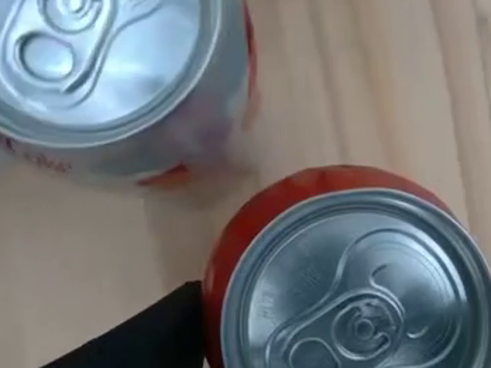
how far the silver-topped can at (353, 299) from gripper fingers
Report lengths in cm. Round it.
Around 2 centimeters

